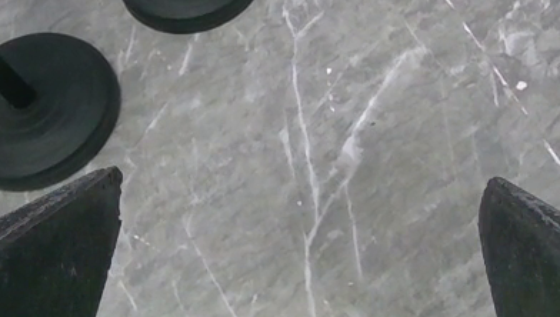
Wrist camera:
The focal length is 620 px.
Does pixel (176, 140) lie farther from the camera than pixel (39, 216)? yep
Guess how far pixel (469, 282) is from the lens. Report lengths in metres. I'd estimate 0.351 metres.
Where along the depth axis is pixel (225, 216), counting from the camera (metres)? About 0.386 metres from the camera.
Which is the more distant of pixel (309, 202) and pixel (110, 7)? Probably pixel (110, 7).
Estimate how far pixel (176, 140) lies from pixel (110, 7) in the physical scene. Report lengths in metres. Approximately 0.126 metres.
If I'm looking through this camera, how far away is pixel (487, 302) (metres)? It's about 0.346 metres away.
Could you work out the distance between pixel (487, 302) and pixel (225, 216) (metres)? I'd say 0.162 metres.
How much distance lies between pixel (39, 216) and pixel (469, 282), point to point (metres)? Around 0.288 metres.
